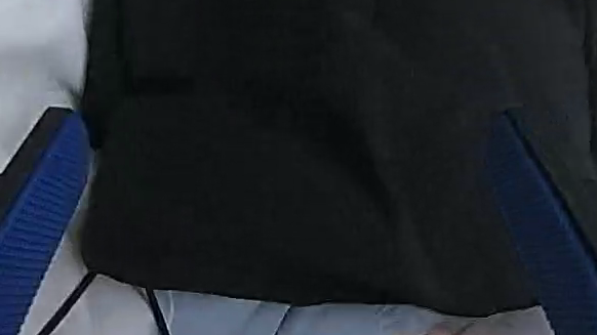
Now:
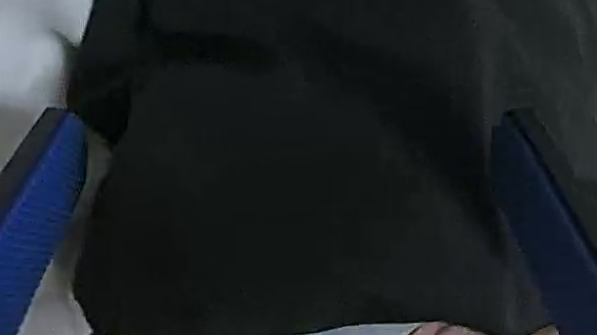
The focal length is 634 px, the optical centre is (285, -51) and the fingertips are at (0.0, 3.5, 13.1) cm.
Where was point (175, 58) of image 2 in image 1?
[140, 95]
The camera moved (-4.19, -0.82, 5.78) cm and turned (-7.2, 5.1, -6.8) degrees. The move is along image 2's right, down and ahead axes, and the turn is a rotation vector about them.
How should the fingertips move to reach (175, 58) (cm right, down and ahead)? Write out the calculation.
Same point in image 1: (140, 95)
Lens distortion: small
Corrected for the turn = (140, 95) rotated by (7.2, -5.1, 6.8) degrees = (71, -6)
Parallax in x = 71 - 175 = -104 px
Pixels from centre = 71 - 285 = -214 px
Depth = (focal length * move right - pixels from centre * move ahead) / parallax = (634 * (-4.19) - (-214) * 5.78) / (-104) = (-2656.46 - (-1236.92)) / (-104) = -1419.54 / (-104) = 13.6 cm
Right of the camera = (x - centre x) * depth / focal length = (175 - 285) * 13.6 / 634 = -2.4 cm
Down from the camera = (y - centre y) * depth / focal length = (58 - (-51)) * 13.6 / 634 = 2.3 cm
From the fingertips = (right, down, depth) - fingertips = (-2.4, 2.3, 13.6) - (0.0, 3.5, 13.1) = (-2.4, -1.2, 0.5) cm
Between the fingers? maybe
